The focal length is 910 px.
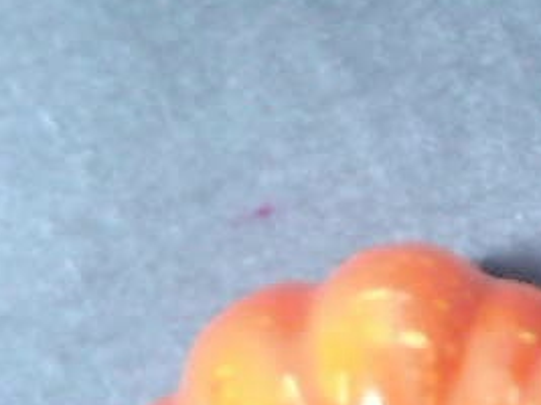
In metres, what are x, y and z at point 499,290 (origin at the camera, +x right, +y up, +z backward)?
(0.026, -0.010, -0.103)

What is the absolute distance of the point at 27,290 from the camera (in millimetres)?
158

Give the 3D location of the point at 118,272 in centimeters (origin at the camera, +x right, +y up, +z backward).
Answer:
(-2.5, -1.2, -15.5)

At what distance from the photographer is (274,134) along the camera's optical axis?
15.4cm

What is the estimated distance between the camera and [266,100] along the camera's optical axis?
156 millimetres

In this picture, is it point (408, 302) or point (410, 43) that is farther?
point (410, 43)

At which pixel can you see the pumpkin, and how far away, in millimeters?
(426, 385), 93 millimeters

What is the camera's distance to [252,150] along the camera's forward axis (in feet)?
0.51

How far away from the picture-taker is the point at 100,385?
0.15 metres

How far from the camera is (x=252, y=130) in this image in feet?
0.51

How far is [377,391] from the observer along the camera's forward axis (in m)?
0.09

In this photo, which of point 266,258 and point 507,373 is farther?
point 266,258

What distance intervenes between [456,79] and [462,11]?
1.2cm

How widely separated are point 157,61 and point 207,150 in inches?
0.69

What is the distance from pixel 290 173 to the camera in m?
0.15
